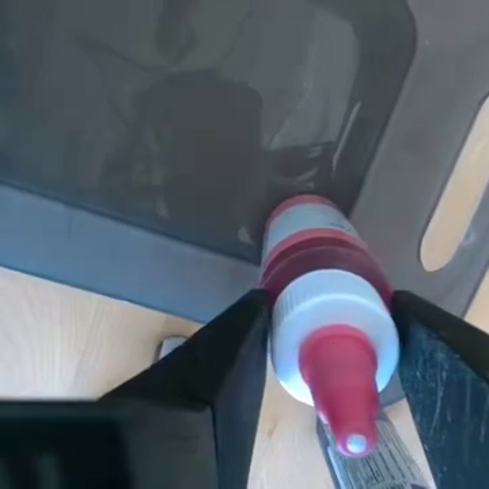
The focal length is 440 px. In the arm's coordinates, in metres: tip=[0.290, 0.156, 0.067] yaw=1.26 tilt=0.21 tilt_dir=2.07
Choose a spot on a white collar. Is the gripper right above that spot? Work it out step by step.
White collar: pixel (325, 315)
Spot straight below the gripper: (324, 320)
Error right in the picture ≈ -0.004 m
Error up in the picture ≈ 0.007 m
Picture right, in the arm's axes = (cos(yaw), sin(yaw)) = (cos(1.26), sin(1.26)) = (0.306, 0.952)
Picture up, in the arm's axes = (-sin(yaw), cos(yaw)) = (-0.952, 0.306)
Move = error right · picture right + error up · picture up = -0.004 · (0.306, 0.952) + 0.007 · (-0.952, 0.306) = (-0.008, -0.002) m
New position = tip + move = (0.290, 0.156) + (-0.008, -0.002) = (0.282, 0.154) m
Length of the move = √((-0.008)² + (-0.002)²) = 0.008 m
Lined up (within 0.02 m)? 0.008 < 0.02, so yes
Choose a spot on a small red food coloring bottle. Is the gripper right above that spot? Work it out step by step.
Small red food coloring bottle: pixel (315, 258)
Spot straight below the gripper: (324, 320)
Error right in the picture ≈ -0.003 m
Error up in the picture ≈ 0.015 m
Picture right, in the arm's axes = (cos(yaw), sin(yaw)) = (cos(1.26), sin(1.26)) = (0.306, 0.952)
Picture up, in the arm's axes = (-sin(yaw), cos(yaw)) = (-0.952, 0.306)
Move = error right · picture right + error up · picture up = -0.003 · (0.306, 0.952) + 0.015 · (-0.952, 0.306) = (-0.015, 0.002) m
New position = tip + move = (0.290, 0.156) + (-0.015, 0.002) = (0.275, 0.158) m
Length of the move = √((-0.015)² + 0.002²) = 0.015 m
Lined up (within 0.02 m)? 0.015 < 0.02, so yes
